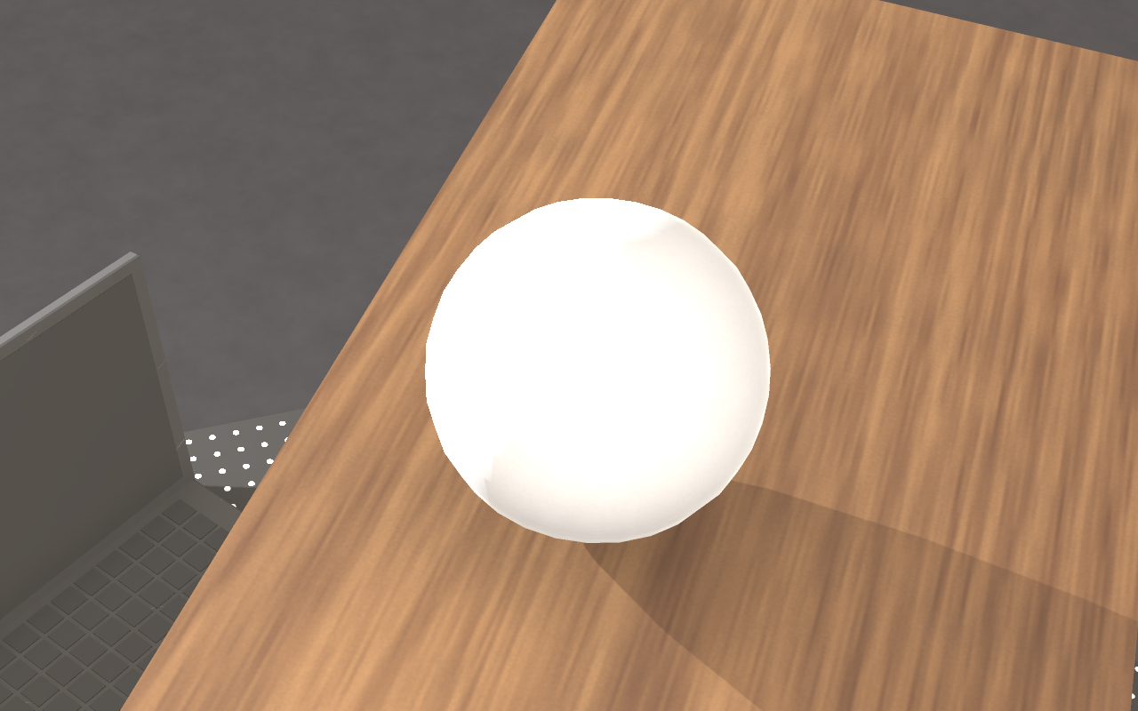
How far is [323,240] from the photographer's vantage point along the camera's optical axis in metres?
2.643

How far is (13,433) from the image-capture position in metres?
1.001

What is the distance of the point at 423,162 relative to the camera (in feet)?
9.203

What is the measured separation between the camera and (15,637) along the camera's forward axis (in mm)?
1045

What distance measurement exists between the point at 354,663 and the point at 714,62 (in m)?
0.221

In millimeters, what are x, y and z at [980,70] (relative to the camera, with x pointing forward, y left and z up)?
(478, -115, 80)

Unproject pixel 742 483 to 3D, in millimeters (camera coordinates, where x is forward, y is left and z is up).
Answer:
(358, -36, -27)

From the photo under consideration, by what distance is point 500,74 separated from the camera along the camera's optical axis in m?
3.003

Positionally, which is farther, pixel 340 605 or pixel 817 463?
pixel 817 463

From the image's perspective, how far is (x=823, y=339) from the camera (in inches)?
15.45

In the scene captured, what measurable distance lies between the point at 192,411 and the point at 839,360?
6.758 feet

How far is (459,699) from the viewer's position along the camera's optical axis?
314mm

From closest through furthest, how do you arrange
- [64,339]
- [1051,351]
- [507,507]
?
[507,507], [1051,351], [64,339]

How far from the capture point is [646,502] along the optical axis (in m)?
0.309

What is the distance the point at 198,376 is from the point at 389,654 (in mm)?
2148

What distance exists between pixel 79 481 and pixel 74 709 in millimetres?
141

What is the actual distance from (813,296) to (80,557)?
2.587 feet

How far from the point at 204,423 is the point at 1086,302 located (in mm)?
2039

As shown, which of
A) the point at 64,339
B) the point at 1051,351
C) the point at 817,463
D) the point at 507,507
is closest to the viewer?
the point at 507,507

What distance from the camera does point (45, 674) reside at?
102.9cm

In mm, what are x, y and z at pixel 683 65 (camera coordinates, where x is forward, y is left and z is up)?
(468, -31, 80)

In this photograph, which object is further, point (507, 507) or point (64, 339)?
point (64, 339)
